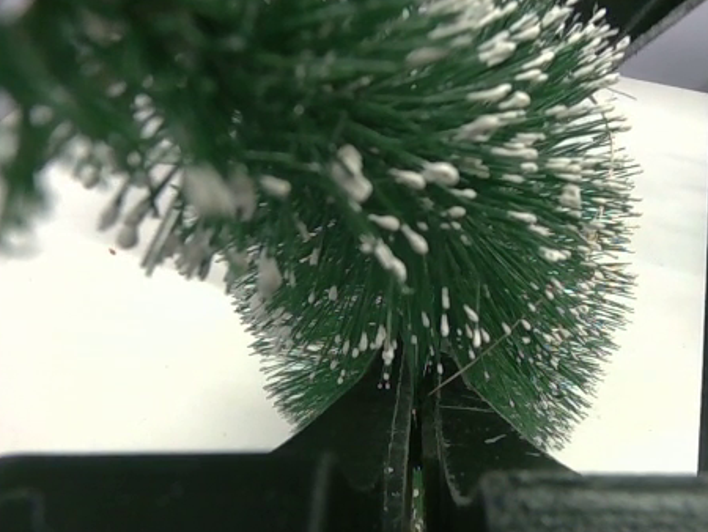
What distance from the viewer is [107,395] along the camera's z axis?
17.55 inches

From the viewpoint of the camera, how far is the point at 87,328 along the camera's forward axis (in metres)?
0.49

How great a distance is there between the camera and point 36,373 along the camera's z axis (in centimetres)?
46.2

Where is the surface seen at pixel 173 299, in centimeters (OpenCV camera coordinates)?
(-14.1, 2.7, 49.9)

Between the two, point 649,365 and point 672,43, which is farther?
point 672,43

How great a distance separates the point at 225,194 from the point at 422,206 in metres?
0.03

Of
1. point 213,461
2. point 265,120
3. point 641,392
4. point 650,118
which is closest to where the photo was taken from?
point 213,461

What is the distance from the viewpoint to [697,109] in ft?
2.08

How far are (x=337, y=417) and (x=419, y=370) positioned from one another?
26 millimetres

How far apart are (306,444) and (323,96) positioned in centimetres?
4.9

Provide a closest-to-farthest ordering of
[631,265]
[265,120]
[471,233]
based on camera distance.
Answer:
[265,120] < [471,233] < [631,265]

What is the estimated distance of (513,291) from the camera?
118 millimetres

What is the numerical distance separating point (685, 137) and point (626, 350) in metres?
0.29

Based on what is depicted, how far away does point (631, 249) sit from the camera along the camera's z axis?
1.664 feet

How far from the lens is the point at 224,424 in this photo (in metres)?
0.42

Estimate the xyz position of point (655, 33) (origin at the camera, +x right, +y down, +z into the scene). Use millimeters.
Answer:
(84, -65, 164)

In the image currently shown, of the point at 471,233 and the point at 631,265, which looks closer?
the point at 471,233

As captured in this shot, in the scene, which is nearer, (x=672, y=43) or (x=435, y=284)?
(x=435, y=284)

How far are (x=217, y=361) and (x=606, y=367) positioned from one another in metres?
0.28

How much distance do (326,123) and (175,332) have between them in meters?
0.41

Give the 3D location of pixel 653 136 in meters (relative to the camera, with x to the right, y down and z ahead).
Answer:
(0.308, -0.134, 0.605)

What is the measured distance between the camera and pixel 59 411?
1.443ft

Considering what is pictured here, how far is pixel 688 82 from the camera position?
708mm
